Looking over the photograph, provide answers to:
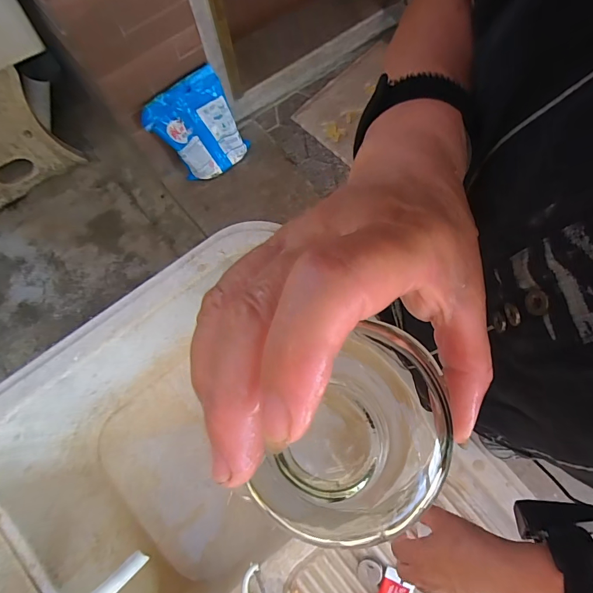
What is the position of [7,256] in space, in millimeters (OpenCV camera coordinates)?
(-1027, -130, 1516)

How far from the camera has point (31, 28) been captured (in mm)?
1090

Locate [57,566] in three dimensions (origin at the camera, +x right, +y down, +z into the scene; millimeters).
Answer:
(-282, 328, 463)

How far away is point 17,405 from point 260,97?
1.345m

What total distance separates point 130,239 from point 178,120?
1.513 feet

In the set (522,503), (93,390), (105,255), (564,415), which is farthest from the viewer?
(105,255)

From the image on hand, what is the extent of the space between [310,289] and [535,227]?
0.555ft

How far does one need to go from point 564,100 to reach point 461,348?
0.444ft

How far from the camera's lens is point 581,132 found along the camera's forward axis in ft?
0.534

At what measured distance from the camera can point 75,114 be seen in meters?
1.651

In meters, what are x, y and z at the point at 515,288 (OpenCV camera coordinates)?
(0.128, -0.004, 0.201)

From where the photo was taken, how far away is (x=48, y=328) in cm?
140.5

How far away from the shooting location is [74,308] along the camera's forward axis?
1.425 m

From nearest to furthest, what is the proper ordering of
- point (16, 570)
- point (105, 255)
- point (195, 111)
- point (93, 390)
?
point (16, 570)
point (93, 390)
point (195, 111)
point (105, 255)

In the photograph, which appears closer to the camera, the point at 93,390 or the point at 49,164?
the point at 93,390

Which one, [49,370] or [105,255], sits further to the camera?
[105,255]

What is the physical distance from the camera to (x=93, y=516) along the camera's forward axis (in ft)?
1.851

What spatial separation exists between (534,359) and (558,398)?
2.4cm

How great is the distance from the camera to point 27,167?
152.2cm

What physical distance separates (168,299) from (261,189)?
980mm

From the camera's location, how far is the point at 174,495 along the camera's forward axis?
25.85 inches

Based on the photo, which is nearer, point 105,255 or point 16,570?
point 16,570

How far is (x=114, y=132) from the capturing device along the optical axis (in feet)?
5.606
